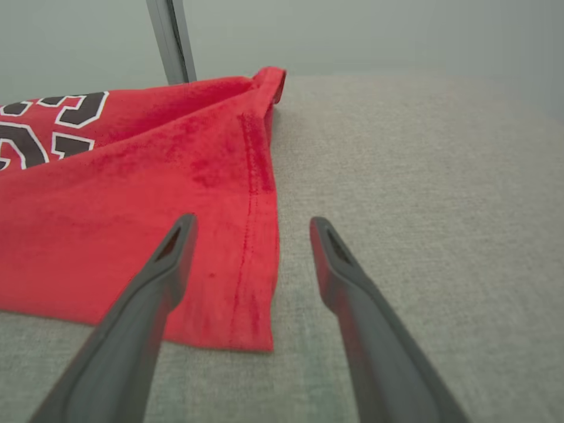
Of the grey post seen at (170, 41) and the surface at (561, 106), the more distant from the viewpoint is the surface at (561, 106).
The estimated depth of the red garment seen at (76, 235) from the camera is six inches.
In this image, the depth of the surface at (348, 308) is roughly three inches.
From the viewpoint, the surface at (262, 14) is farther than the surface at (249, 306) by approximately sixteen inches.
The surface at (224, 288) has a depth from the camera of five inches.
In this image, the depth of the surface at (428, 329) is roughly five inches.
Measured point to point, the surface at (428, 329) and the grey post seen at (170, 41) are twenty-five inches apart.
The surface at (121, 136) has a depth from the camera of eight inches.
